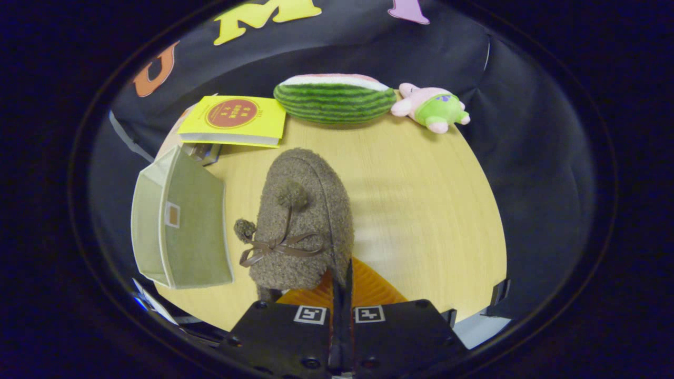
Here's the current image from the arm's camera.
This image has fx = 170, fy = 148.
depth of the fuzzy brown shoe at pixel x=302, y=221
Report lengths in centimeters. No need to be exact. ~12 centimeters.
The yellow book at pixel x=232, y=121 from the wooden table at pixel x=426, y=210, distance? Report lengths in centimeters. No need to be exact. ~48 centimeters.
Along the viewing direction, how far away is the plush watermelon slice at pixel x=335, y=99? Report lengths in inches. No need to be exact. ~12 inches.
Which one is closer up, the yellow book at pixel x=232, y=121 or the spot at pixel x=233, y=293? The spot at pixel x=233, y=293.
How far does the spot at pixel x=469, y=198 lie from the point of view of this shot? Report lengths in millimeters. ~303 millimeters.
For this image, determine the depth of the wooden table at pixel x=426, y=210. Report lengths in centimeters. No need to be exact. ~30 centimeters.
